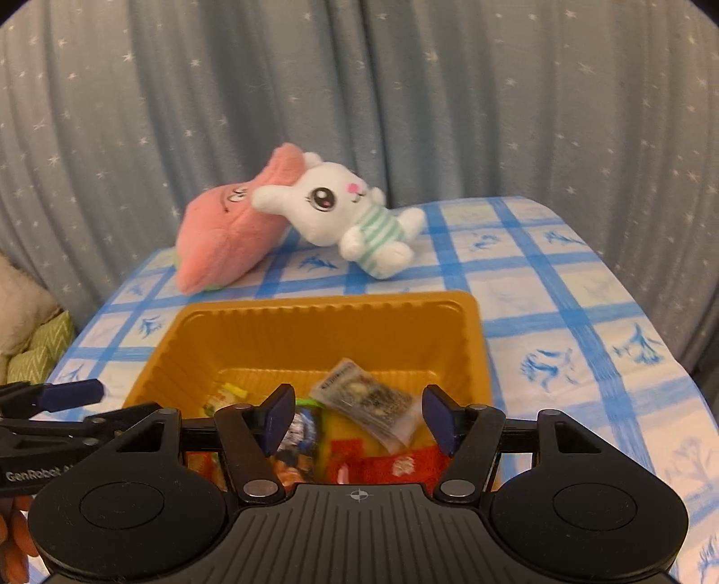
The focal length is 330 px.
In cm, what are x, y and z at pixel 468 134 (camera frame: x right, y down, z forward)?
(19.4, -31.2, 51.7)

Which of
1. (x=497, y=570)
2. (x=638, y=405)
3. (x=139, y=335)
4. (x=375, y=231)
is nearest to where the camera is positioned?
(x=497, y=570)

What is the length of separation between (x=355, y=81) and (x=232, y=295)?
388mm

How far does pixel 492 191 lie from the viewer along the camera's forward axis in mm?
590

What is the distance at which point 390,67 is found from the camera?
0.451 m

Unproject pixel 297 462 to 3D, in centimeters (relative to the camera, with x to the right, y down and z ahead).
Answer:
(-4.1, 10.2, 20.7)

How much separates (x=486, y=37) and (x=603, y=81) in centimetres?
23.3

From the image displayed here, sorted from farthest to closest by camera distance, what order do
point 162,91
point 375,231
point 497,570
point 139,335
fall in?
point 162,91, point 139,335, point 375,231, point 497,570

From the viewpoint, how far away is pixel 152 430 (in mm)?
73

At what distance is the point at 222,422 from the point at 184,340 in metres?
0.237

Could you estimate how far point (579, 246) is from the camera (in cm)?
38.1

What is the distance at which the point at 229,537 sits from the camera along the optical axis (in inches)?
1.67

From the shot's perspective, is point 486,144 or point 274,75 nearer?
point 274,75

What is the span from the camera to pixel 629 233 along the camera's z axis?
65.8cm

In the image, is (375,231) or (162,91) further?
(162,91)

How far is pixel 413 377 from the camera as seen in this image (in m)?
0.274

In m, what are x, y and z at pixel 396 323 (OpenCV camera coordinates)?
(0.029, 0.010, 0.259)

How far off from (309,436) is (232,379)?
11.9cm

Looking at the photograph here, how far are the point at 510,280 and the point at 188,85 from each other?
0.630 m

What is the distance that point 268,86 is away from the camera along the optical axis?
1.744ft

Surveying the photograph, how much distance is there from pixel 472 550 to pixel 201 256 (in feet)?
1.294

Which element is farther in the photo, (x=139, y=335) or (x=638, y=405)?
(x=139, y=335)

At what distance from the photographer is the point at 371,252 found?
361 mm
